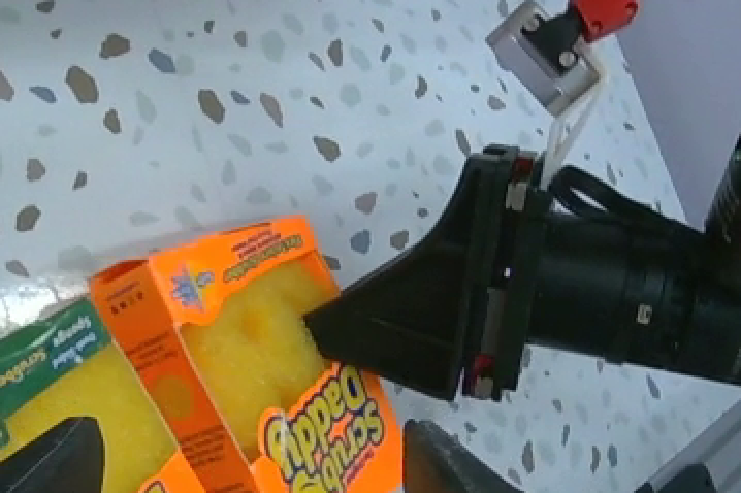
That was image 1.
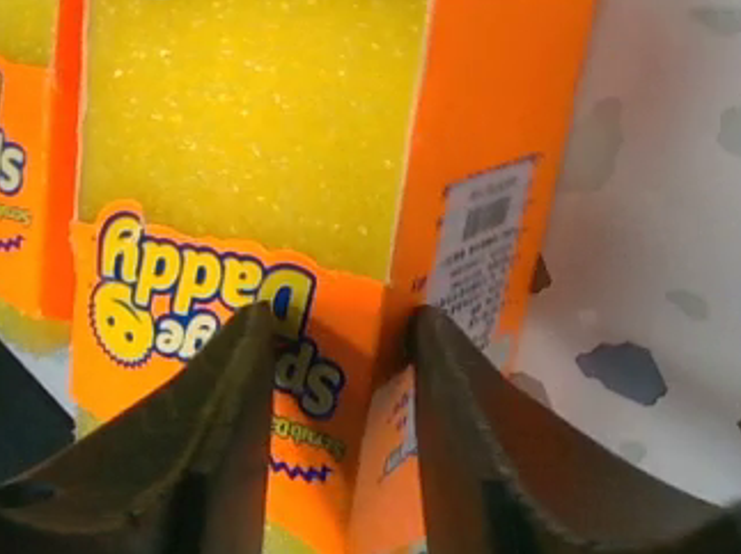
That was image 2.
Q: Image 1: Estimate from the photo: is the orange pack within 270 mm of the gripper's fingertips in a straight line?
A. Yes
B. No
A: A
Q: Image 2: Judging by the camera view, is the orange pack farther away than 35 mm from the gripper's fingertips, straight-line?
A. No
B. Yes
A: B
